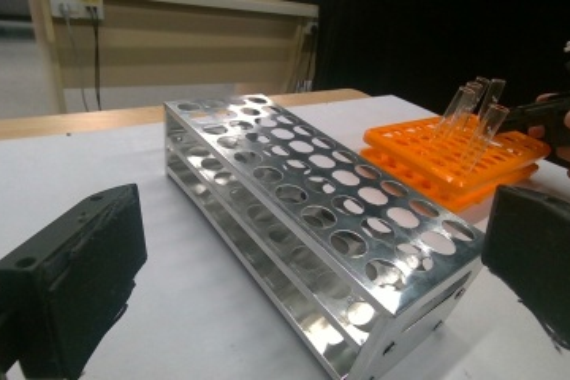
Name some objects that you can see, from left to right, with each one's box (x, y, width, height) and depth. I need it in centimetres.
1. metal test tube rack: [165, 95, 318, 285]; 16.0 cm
2. orange test tube rack: [361, 117, 188, 95]; 35.6 cm
3. glass test tube: [432, 87, 43, 52]; 32.8 cm
4. glass test tube: [450, 81, 34, 52]; 33.9 cm
5. glass test tube: [461, 104, 49, 69]; 29.2 cm

